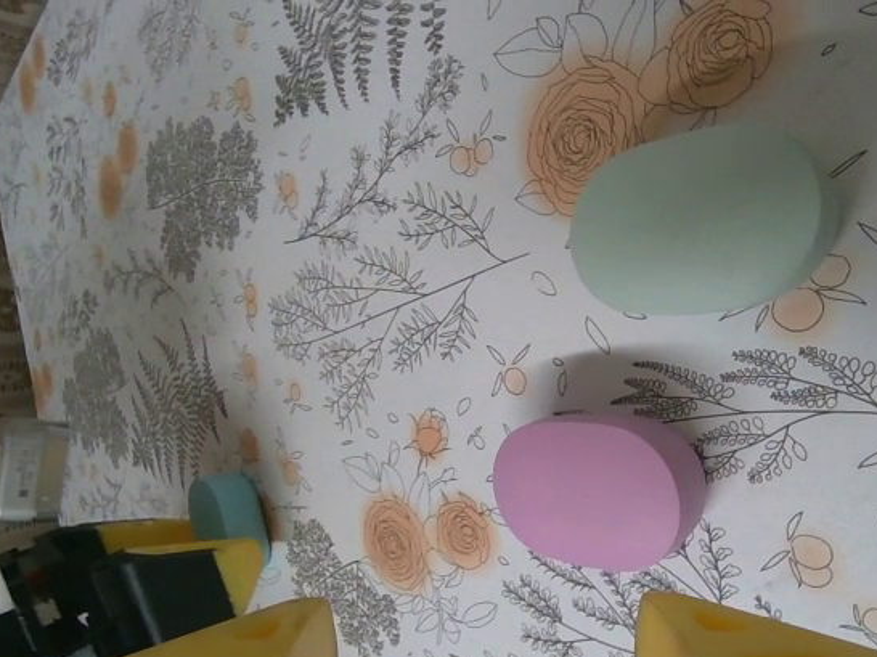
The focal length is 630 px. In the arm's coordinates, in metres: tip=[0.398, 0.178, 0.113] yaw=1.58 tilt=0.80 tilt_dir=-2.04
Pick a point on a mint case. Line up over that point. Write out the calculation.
Mint case: at (697, 217)
Going straight down, the gripper lands at: (733, 486)
Gap right in the picture ≈ 0.001 m
Gap up in the picture ≈ 0.067 m
Picture right, in the arm's axes = (cos(yaw), sin(yaw)) = (cos(1.58), sin(1.58)) = (-0.009, 1.000)
Picture up, in the arm's axes = (-sin(yaw), cos(yaw)) = (-1.000, -0.009)
Move = gap right × picture right + gap up × picture up = 0.001 × (-0.009, 1.000) + 0.067 × (-1.000, -0.009) = (-0.067, 0.000) m
New position = tip + move = (0.398, 0.178) + (-0.067, 0.000) = (0.331, 0.178) m
Distance to move = √((-0.067)² + 0.000²) = 0.067 m
Already lined up (within 0.02 m)? 0.067 ≥ 0.02, so no
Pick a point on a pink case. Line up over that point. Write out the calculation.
Pink case: at (599, 489)
Going straight down, the gripper lands at: (733, 486)
Gap right in the picture ≈ -0.025 m
Gap up in the picture ≈ 0.000 m
Picture right, in the arm's axes = (cos(yaw), sin(yaw)) = (cos(1.58), sin(1.58)) = (-0.009, 1.000)
Picture up, in the arm's axes = (-sin(yaw), cos(yaw)) = (-1.000, -0.009)
Move = gap right × picture right + gap up × picture up = -0.025 × (-0.009, 1.000) + 0.000 × (-1.000, -0.009) = (0.000, -0.025) m
New position = tip + move = (0.398, 0.178) + (0.000, -0.025) = (0.398, 0.153) m
Distance to move = √(0.000² + (-0.025)²) = 0.025 m
Already lined up (within 0.02 m)? 0.025 ≥ 0.02, so no
